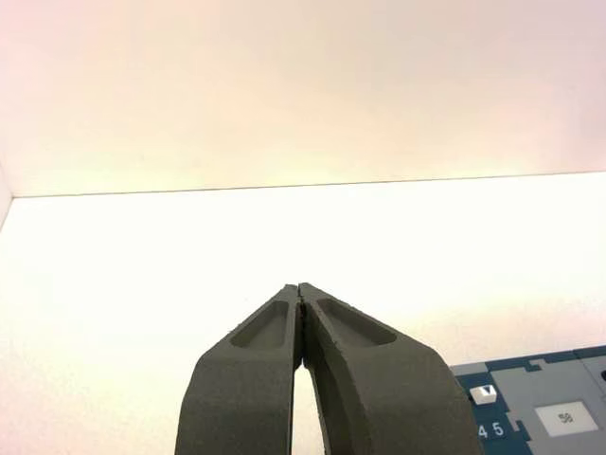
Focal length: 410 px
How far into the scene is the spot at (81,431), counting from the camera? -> 38.9cm
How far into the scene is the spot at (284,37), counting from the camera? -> 49.3cm
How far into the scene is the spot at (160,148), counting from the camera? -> 56.4cm
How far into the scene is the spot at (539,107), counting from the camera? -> 64.5cm
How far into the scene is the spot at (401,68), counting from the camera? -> 55.4cm
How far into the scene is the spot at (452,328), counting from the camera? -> 51.0cm
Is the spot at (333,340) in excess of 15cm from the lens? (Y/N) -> N
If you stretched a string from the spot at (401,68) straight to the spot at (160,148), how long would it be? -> 34.5cm
